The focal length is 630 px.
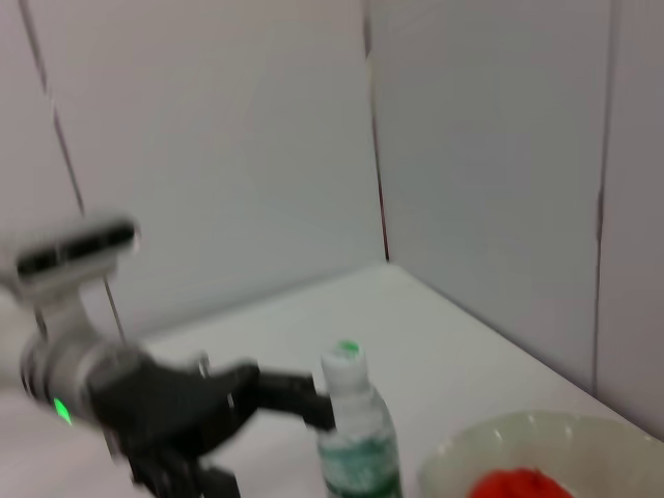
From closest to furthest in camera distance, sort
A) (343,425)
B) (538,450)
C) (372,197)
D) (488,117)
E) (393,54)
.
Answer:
(343,425) → (538,450) → (488,117) → (393,54) → (372,197)

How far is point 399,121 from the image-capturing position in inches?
32.70

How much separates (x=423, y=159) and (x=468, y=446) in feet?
1.295

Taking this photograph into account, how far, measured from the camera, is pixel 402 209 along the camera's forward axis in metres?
0.898

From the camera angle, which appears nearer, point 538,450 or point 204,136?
point 538,450

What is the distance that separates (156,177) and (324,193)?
23.4cm

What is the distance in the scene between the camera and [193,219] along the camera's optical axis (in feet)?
2.779

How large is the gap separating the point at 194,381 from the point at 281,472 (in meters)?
0.276

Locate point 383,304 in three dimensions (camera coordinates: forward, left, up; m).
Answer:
(0.874, -0.062, -0.075)

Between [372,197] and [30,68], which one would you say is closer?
[30,68]

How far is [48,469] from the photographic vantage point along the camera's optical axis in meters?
0.667

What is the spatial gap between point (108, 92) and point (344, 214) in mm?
360

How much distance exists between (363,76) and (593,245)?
41.2cm

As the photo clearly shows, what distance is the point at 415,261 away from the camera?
0.909 meters

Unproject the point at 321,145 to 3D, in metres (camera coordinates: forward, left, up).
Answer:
(0.875, 0.025, 0.146)

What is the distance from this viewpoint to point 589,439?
0.525 metres

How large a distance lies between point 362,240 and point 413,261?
90 mm

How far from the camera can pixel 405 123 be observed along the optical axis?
2.687 feet

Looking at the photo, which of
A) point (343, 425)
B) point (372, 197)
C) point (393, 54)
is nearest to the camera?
point (343, 425)

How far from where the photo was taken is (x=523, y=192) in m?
0.653

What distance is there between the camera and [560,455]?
533mm

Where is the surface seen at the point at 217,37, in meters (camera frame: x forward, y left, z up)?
(0.771, 0.148, 0.260)

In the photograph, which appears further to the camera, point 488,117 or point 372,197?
point 372,197
